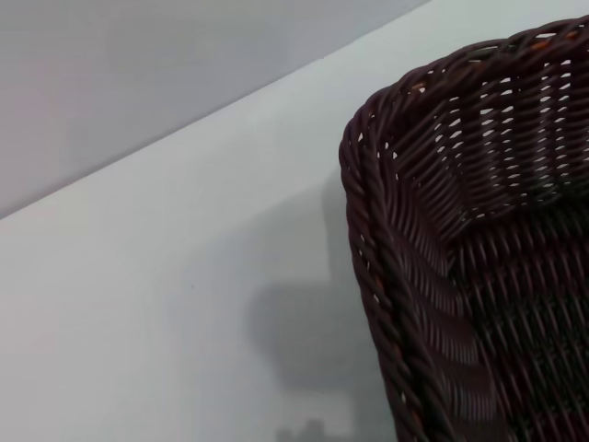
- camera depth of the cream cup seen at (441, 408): no cream cup in view
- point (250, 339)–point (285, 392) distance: 4.0 cm
